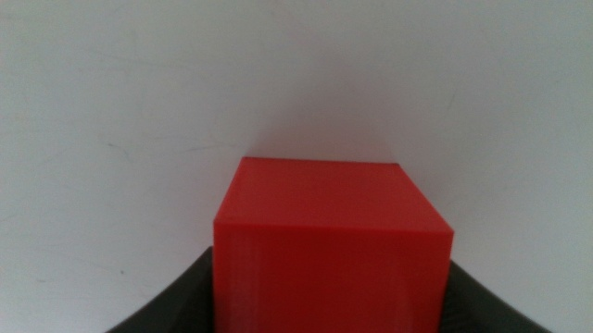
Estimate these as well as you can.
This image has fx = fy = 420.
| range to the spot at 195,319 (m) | 0.082 |
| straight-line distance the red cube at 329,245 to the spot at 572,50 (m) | 0.099 |
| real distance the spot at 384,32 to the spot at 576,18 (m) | 0.056 |
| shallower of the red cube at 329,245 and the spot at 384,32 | red cube at 329,245 |
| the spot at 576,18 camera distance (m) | 0.121 |
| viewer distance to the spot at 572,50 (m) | 0.124 |
